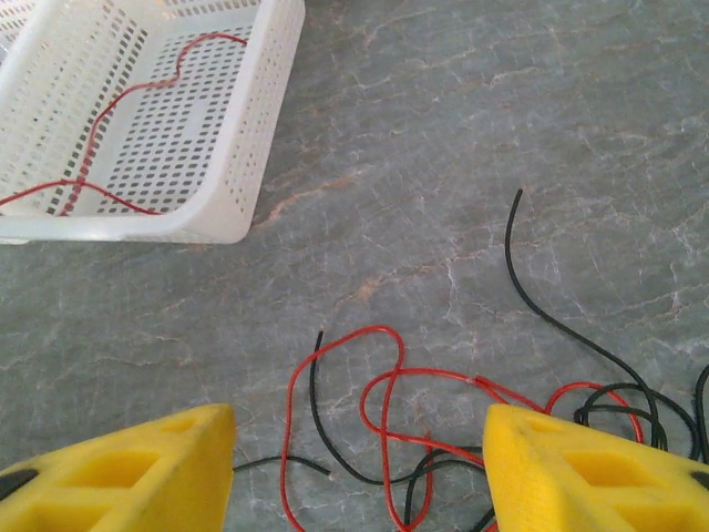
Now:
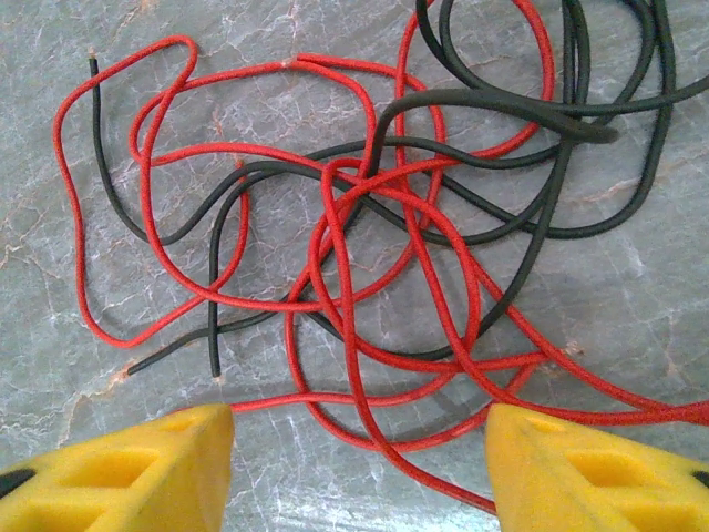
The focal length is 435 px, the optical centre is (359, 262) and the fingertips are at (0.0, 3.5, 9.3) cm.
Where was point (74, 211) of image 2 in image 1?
[286, 424]
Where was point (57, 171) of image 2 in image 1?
[272, 387]
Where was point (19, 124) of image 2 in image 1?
[243, 340]
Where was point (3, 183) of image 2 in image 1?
[222, 381]
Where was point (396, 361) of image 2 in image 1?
out of view
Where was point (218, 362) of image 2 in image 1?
out of view
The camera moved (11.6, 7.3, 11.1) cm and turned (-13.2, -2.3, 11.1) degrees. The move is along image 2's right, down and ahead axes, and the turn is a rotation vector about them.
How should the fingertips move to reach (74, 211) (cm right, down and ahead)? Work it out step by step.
Same point in image 1: (286, 424)
Lens distortion: small
With the camera's turn undone = (286, 424) rotated by (13.2, 2.3, -11.1) degrees = (329, 326)
Parallax in x = 329 - 74 = 255 px
Pixels from centre = 329 - 359 = -30 px
Depth = (focal length · move right - pixels from centre · move ahead) / parallax = (435 · 11.6 - (-30) · 11.1) / 255 = (5046 - (-333)) / 255 = 5379 / 255 = 21.1 cm
Right of the camera ≈ -14.0 cm
Down from the camera ≈ -2.5 cm
Offset = (right, down, depth) - fingertips = (-14.0, -2.5, 21.1) - (0.0, 3.5, 9.3) = (-14.0, -6.0, 11.8) cm
Between the fingers? no
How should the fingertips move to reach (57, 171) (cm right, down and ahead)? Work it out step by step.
Same point in image 1: (272, 387)
Lens distortion: small
With the camera's turn undone = (272, 387) rotated by (13.2, 2.3, -11.1) degrees = (308, 296)
Parallax in x = 308 - 57 = 251 px
Pixels from centre = 308 - 359 = -51 px
Depth = (focal length · move right - pixels from centre · move ahead) / parallax = (435 · 11.6 - (-51) · 11.1) / 251 = (5046 - (-566.1)) / 251 = 5612.1 / 251 = 22.4 cm
Right of the camera ≈ -15.8 cm
Down from the camera ≈ -4.8 cm
Offset = (right, down, depth) - fingertips = (-15.8, -4.8, 22.4) - (0.0, 3.5, 9.3) = (-15.8, -8.3, 13.1) cm
Between the fingers? no
